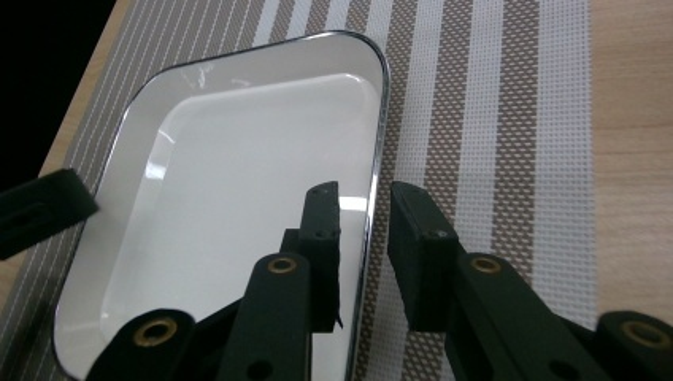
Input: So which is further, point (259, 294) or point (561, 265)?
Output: The farther one is point (561, 265).
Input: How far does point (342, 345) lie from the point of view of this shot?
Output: Point (342, 345) sits about 3.9 inches away.
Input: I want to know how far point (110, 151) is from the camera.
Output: Roughly 6.9 inches.
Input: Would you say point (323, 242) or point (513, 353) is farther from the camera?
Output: Looks like point (323, 242).
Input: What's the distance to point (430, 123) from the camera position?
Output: Somewhere near 4.8 inches.
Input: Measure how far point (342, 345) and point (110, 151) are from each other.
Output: It comes to 6.0 inches.
